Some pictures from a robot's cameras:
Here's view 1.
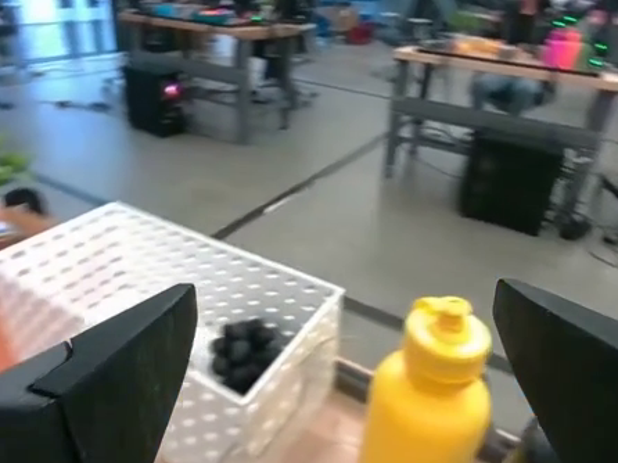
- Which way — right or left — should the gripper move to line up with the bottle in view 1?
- right
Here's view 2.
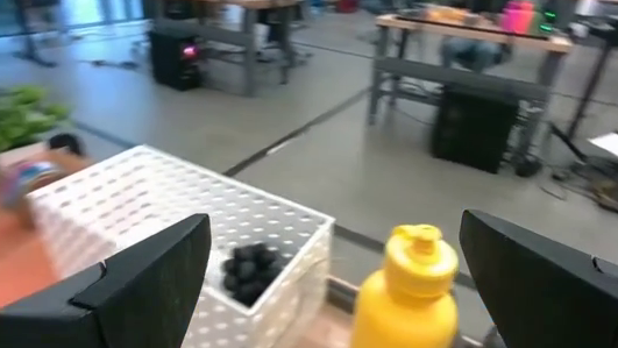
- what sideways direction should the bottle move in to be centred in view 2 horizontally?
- left
